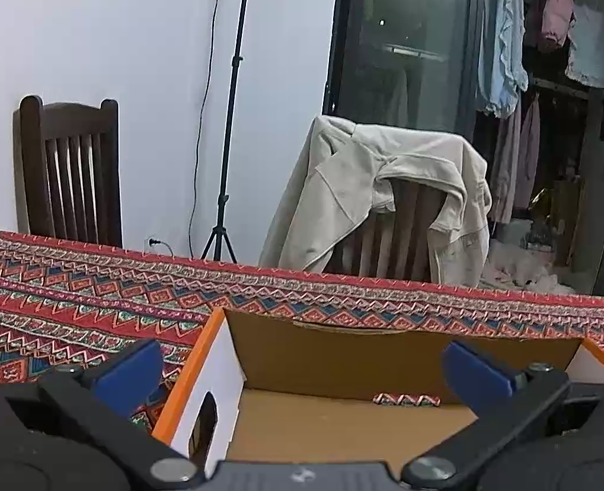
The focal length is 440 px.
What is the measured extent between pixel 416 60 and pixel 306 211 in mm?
1227

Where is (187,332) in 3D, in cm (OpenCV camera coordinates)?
(-11.6, 8.8, 43.1)

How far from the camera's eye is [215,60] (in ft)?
5.378

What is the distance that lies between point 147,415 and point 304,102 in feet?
5.459

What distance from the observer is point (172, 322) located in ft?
1.461

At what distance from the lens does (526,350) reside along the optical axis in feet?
1.123

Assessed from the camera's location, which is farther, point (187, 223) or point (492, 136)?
point (492, 136)

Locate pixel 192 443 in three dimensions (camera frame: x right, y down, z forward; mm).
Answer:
(-60, 109, 221)

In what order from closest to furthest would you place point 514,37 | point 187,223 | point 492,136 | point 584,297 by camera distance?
point 584,297, point 187,223, point 514,37, point 492,136

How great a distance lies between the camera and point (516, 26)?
2207mm

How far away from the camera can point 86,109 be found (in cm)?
89.8

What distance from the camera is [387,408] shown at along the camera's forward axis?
0.348 metres

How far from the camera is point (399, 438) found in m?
0.310

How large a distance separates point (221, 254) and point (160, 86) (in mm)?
775

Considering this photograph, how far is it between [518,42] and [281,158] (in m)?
1.688

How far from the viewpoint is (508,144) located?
2.890 meters

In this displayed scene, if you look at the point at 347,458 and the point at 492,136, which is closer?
the point at 347,458

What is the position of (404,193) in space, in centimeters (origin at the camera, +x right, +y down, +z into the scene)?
(27.5, -14.0, 116.6)

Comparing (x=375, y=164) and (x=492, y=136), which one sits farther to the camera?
(x=492, y=136)

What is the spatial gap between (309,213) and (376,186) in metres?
0.190

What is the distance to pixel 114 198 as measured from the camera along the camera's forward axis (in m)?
1.067

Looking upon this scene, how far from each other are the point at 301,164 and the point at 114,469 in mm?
1148

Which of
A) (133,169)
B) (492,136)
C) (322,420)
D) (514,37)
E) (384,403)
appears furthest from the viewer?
(492,136)
